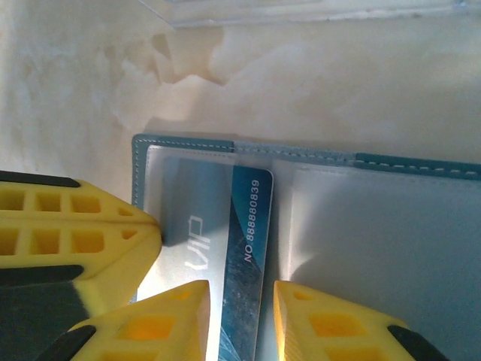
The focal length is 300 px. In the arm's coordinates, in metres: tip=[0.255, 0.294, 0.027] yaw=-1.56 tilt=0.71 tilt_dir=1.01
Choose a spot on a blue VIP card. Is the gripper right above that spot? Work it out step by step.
Blue VIP card: pixel (216, 204)
Going straight down, the gripper lands at: (258, 285)
Error right in the image ~ -0.020 m
Error up in the image ~ 0.026 m
Image right, in the arm's axes = (cos(yaw), sin(yaw)) = (cos(-1.56), sin(-1.56)) = (0.011, -1.000)
Image up, in the arm's axes = (-sin(yaw), cos(yaw)) = (1.000, 0.011)
Move = error right * image right + error up * image up = -0.020 * (0.011, -1.000) + 0.026 * (1.000, 0.011) = (0.026, 0.020) m
New position = tip + move = (0.255, 0.294) + (0.026, 0.020) = (0.281, 0.314) m
Distance to move = sqrt(0.026**2 + 0.020**2) = 0.033 m
Lined up (within 0.02 m)? 0.033 >= 0.02, so no
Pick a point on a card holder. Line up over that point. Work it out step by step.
Card holder: pixel (376, 231)
Going straight down, the gripper lands at: (258, 285)
Error right in the image ~ 0.035 m
Error up in the image ~ 0.023 m
Image right, in the arm's axes = (cos(yaw), sin(yaw)) = (cos(-1.56), sin(-1.56)) = (0.011, -1.000)
Image up, in the arm's axes = (-sin(yaw), cos(yaw)) = (1.000, 0.011)
Move = error right * image right + error up * image up = 0.035 * (0.011, -1.000) + 0.023 * (1.000, 0.011) = (0.023, -0.035) m
New position = tip + move = (0.255, 0.294) + (0.023, -0.035) = (0.278, 0.259) m
Distance to move = sqrt(0.023**2 + (-0.035)**2) = 0.042 m
Lined up to begin with (within 0.02 m)? 0.042 >= 0.02, so no
